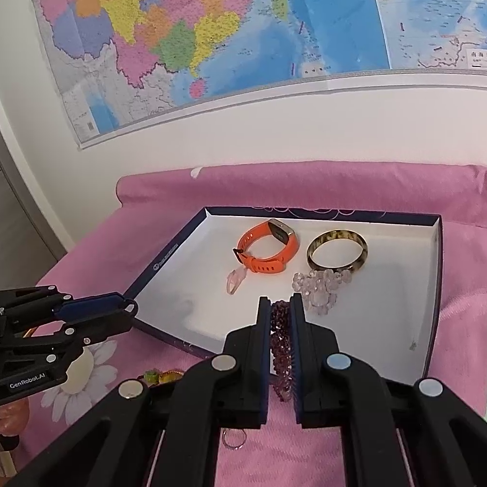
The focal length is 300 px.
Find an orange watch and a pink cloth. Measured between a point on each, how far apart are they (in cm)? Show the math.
Orange watch: pixel (274, 227), depth: about 33.5 cm
Pink cloth: pixel (277, 486), depth: about 13.6 cm
Offset across the image: about 16.3 cm
Depth offset = 33.5 - 13.6 = 19.9 cm
Total distance = sqrt(offset across the image^2 + depth offset^2) = sqrt(16.3^2 + 19.9^2) = 25.7 cm
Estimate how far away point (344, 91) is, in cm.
31.8
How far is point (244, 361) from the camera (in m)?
0.077
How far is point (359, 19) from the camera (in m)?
0.251
